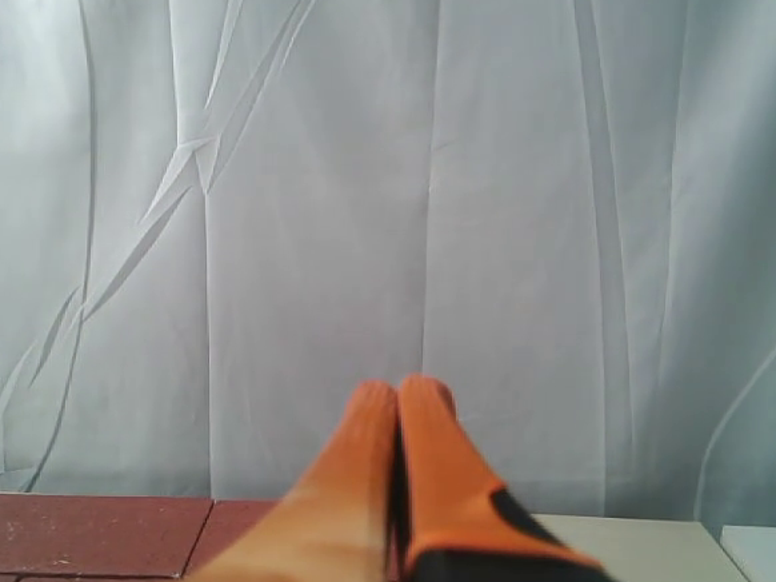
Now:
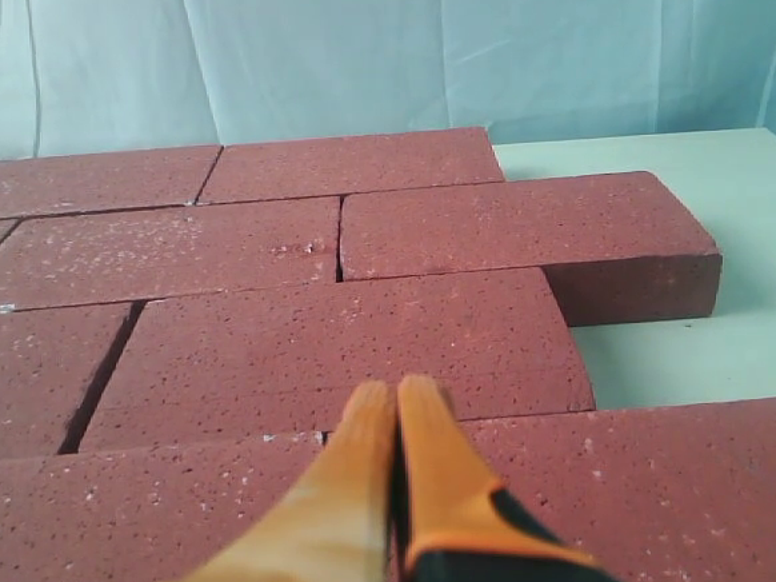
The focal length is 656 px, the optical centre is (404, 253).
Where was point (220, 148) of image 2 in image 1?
[211, 504]
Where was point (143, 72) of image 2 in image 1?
[157, 409]
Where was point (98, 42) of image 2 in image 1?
[125, 381]
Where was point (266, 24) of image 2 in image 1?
[272, 382]
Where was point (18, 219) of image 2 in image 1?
[17, 576]
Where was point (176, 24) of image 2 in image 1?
[196, 375]
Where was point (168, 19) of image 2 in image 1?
[191, 370]
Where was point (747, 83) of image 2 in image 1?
[683, 476]
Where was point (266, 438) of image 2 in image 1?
out of view
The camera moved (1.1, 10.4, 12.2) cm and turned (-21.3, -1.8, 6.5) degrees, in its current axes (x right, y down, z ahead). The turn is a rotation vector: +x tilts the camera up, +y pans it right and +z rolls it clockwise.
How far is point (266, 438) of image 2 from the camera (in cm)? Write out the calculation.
Match in image 1: out of view, so can't triangulate
Estimated depth ≈ 29.2 cm
